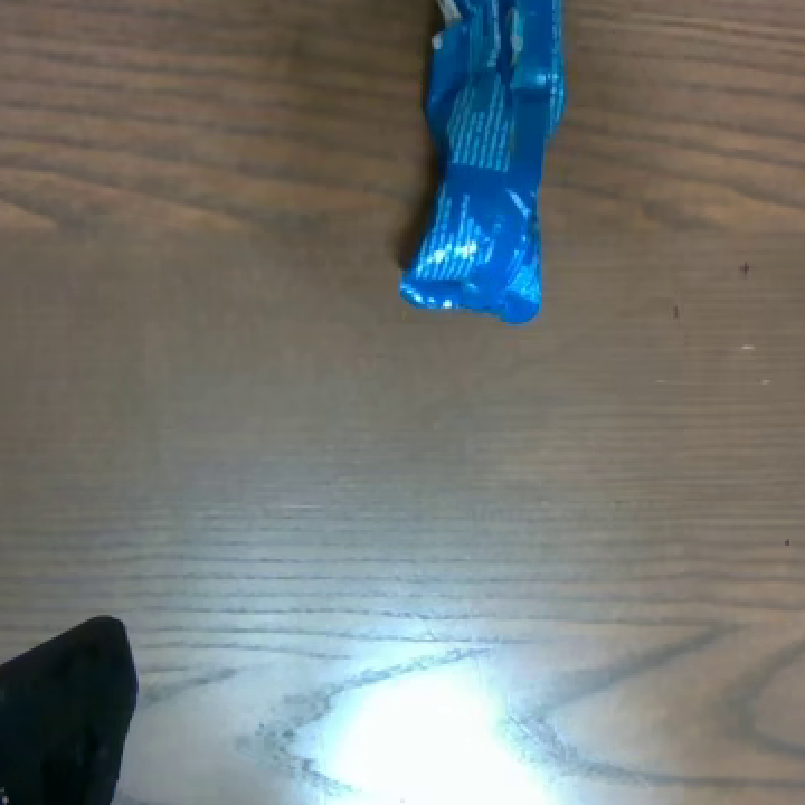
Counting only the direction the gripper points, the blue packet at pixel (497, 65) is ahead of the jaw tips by 23.9 cm.
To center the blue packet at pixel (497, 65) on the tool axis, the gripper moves 0.8 cm to the right and 6.6 cm up.
